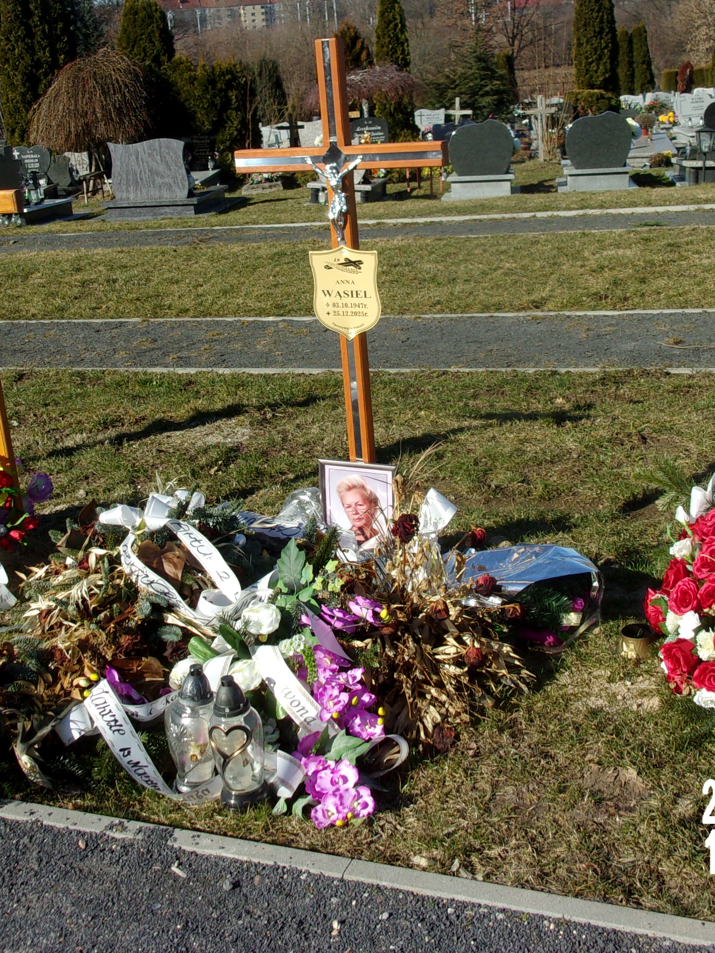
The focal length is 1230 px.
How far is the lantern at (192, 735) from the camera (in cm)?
266.8
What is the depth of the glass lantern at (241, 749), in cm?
261.1
